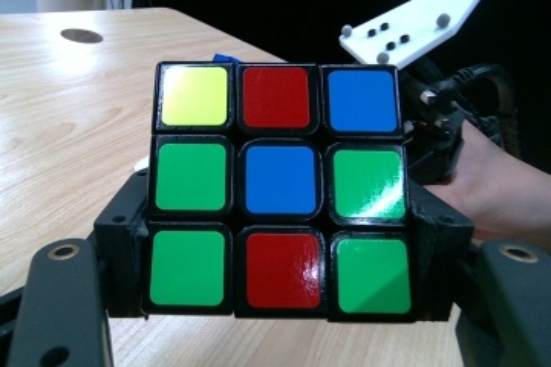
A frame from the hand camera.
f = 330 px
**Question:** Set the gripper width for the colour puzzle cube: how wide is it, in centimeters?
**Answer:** 6.2 cm

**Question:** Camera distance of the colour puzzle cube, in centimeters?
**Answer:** 7.7 cm

